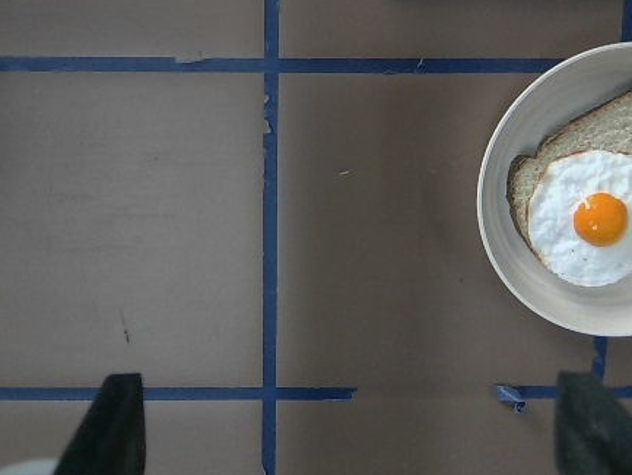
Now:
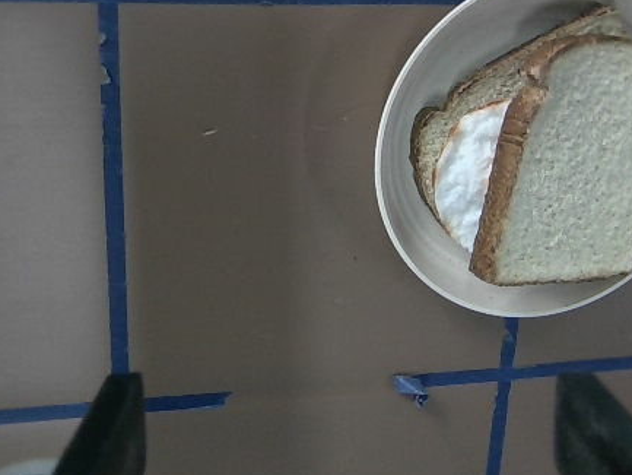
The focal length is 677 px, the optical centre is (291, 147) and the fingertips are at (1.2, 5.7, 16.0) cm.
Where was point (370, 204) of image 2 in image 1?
[474, 234]
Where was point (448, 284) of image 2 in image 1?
[542, 305]
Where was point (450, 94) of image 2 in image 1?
[540, 144]
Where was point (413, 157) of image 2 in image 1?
[509, 195]
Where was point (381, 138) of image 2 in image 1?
[482, 179]
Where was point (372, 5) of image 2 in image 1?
[474, 73]
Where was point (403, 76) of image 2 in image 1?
[500, 129]
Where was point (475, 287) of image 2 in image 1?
[565, 308]
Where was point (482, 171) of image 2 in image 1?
[568, 208]
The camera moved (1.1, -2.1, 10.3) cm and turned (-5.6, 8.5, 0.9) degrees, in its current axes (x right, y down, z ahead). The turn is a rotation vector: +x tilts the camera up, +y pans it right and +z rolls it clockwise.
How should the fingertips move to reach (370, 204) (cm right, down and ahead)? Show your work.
Same point in image 1: (474, 234)
Lens distortion: small
Corrected for the turn = (474, 234) rotated by (5.6, -8.5, -0.9) degrees = (369, 164)
Shift in y = 164 - 204 = -40 px
Pixels from centre = 164 - 147 = 17 px
Depth = (focal length * move down - pixels from centre * move ahead) / shift = (677 * (-2.1) - 17 * 10.3) / (-40) = (-1421.7 - 175.1) / (-40) = -1596.8 / (-40) = 39.9 cm
Right of the camera = (x - centre x) * depth / focal length = (370 - 291) * 39.9 / 677 = 4.7 cm
Down from the camera = (y - centre y) * depth / focal length = (204 - 147) * 39.9 / 677 = 3.4 cm
From the fingertips = (right, down, depth) - fingertips = (4.7, 3.4, 39.9) - (1.2, 5.7, 16.0) = (3.5, -2.3, 23.9) cm
If I closed now, would that point be between the fingertips? no
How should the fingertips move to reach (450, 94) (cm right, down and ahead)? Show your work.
Same point in image 1: (540, 144)
Lens distortion: small
Corrected for the turn = (540, 144) rotated by (5.6, -8.5, -0.9) degrees = (431, 76)
Shift in x = 431 - 450 = -19 px
Pixels from centre = 431 - 291 = 140 px
Depth = (focal length * move right - pixels from centre * move ahead) / shift = (677 * 1.1 - 140 * 10.3) / (-19) = (744.7 - 1442) / (-19) = -697.3 / (-19) = 36.7 cm
Right of the camera = (x - centre x) * depth / focal length = (450 - 291) * 36.7 / 677 = 8.6 cm
Down from the camera = (y - centre y) * depth / focal length = (94 - 147) * 36.7 / 677 = -2.9 cm
From the fingertips = (right, down, depth) - fingertips = (8.6, -2.9, 36.7) - (1.2, 5.7, 16.0) = (7.4, -8.6, 20.7) cm
If I closed now, would that point be between the fingertips? no
